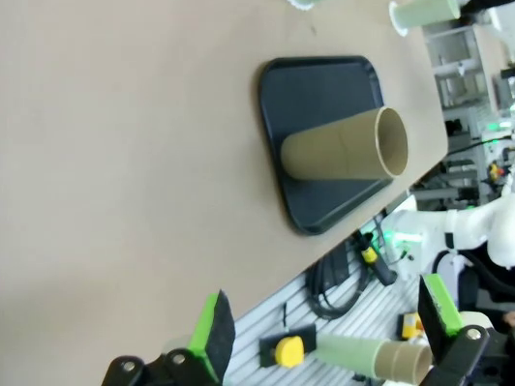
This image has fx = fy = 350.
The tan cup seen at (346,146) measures 7.4 centimetres across.
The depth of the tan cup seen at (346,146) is 40.3 centimetres.
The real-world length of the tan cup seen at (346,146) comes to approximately 16.8 centimetres.
